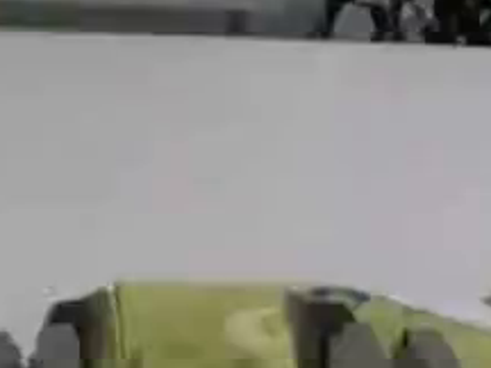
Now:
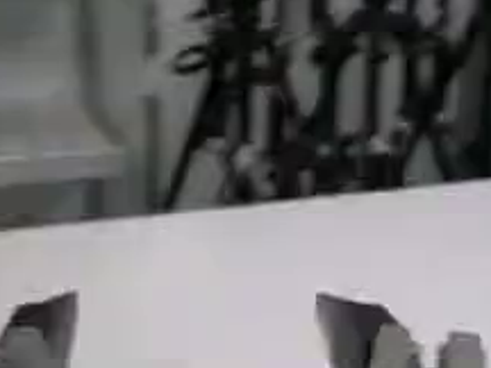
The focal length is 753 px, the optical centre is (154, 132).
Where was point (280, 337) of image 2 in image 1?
out of view
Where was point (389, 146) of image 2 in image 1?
out of view
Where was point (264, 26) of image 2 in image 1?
out of view
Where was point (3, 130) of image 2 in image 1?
out of view
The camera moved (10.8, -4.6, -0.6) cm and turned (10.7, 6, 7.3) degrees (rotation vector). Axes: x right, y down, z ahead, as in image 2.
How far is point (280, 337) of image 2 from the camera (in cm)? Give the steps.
In image 1: out of view, so can't triangulate
Estimated depth ≈ 45.6 cm
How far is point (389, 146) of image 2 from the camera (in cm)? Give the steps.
In image 1: out of view, so can't triangulate
Estimated depth ≈ 147.3 cm
